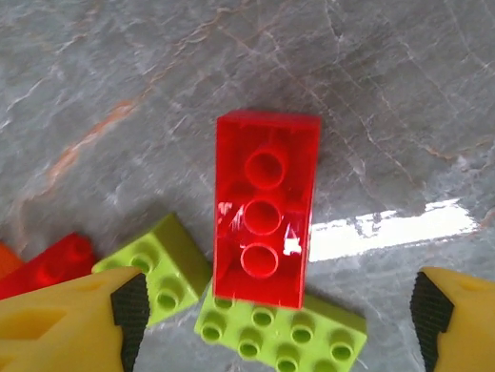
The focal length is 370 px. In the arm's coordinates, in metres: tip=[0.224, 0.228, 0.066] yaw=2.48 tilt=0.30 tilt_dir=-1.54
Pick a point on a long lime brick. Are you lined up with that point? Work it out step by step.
Long lime brick: pixel (282, 338)
Where the gripper would land: (297, 231)
Error right in the picture ≈ -0.008 m
Error up in the picture ≈ -0.052 m
Picture right, in the arm's axes = (cos(yaw), sin(yaw)) = (cos(2.48), sin(2.48)) = (-0.789, 0.614)
Picture up, in the arm's axes = (-sin(yaw), cos(yaw)) = (-0.614, -0.789)
Move = error right · picture right + error up · picture up = -0.008 · (-0.789, 0.614) + (-0.052) · (-0.614, -0.789) = (0.038, 0.036) m
Target = tip + move = (0.224, 0.228) + (0.038, 0.036) = (0.262, 0.264) m
Length of the move = √(0.038² + 0.036²) = 0.052 m
Lined up (within 0.02 m)? 0.052 ≥ 0.02, so no
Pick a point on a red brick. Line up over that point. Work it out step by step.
Red brick: pixel (265, 204)
Where the gripper would land: (297, 231)
Error right in the picture ≈ -0.011 m
Error up in the picture ≈ 0.008 m
Picture right, in the arm's axes = (cos(yaw), sin(yaw)) = (cos(2.48), sin(2.48)) = (-0.789, 0.614)
Picture up, in the arm's axes = (-sin(yaw), cos(yaw)) = (-0.614, -0.789)
Move = error right · picture right + error up · picture up = -0.011 · (-0.789, 0.614) + 0.008 · (-0.614, -0.789) = (0.004, -0.013) m
Target = tip + move = (0.224, 0.228) + (0.004, -0.013) = (0.228, 0.215) m
Length of the move = √(0.004² + (-0.013)²) = 0.014 m
Lined up already (within 0.02 m)? 0.014 < 0.02, so yes
